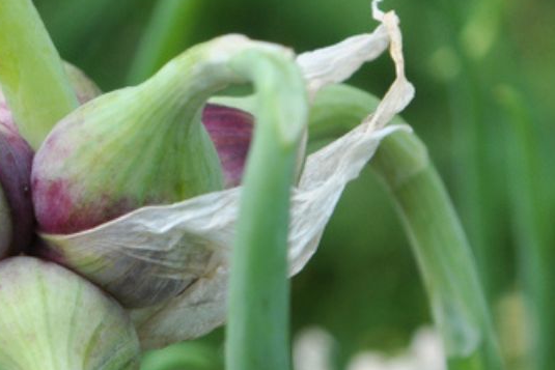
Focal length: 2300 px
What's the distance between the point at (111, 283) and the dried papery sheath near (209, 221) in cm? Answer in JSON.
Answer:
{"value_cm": 1.0}
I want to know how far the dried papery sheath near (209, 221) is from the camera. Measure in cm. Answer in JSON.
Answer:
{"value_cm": 17.7}
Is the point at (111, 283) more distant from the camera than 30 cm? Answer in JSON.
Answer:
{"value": false}
